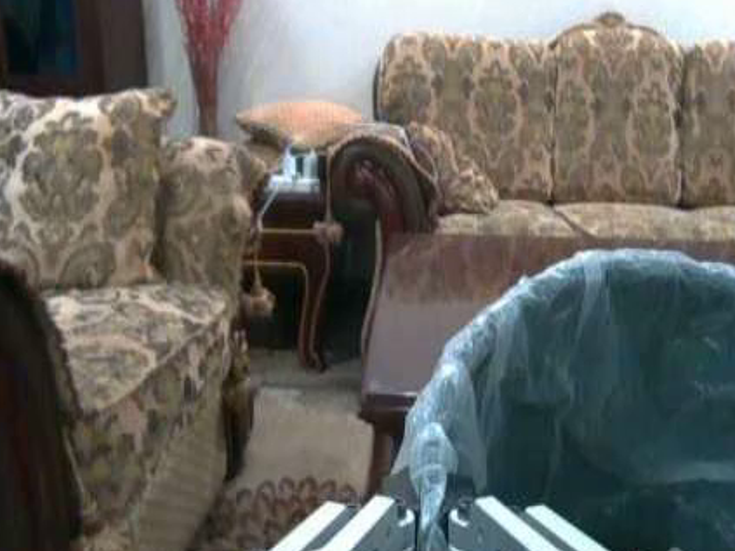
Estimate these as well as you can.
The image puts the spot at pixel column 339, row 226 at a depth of 2.0 meters.
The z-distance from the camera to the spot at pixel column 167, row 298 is 1.2 meters.
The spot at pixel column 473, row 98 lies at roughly 2.4 meters from the camera.
